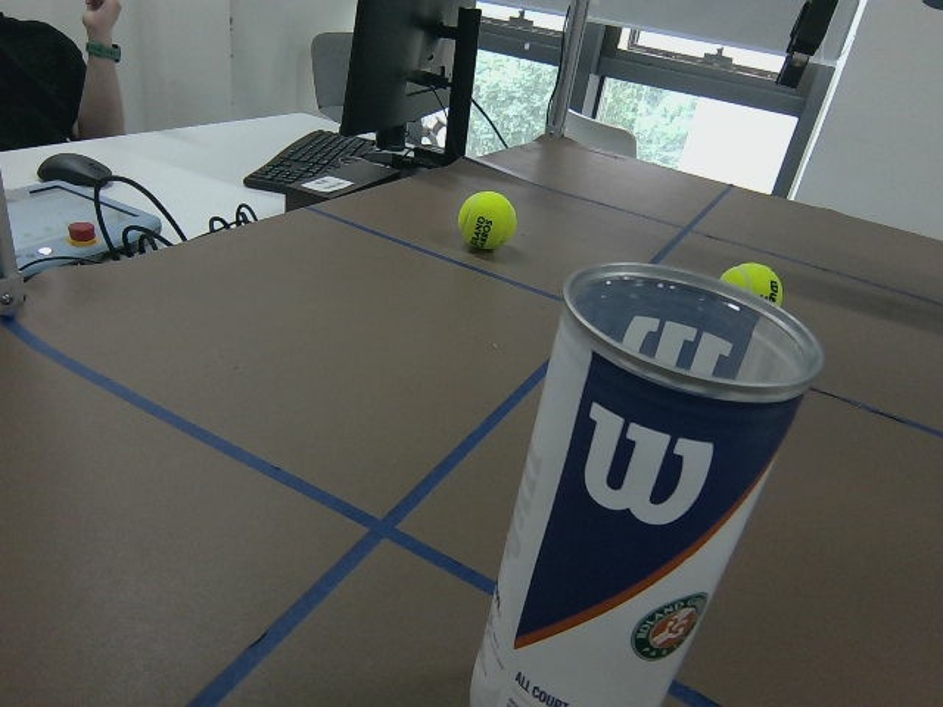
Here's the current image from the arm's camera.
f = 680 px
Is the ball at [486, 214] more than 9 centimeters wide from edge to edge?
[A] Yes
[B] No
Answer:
B
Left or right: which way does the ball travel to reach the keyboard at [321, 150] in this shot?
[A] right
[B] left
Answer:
B
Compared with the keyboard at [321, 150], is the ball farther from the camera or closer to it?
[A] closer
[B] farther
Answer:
A
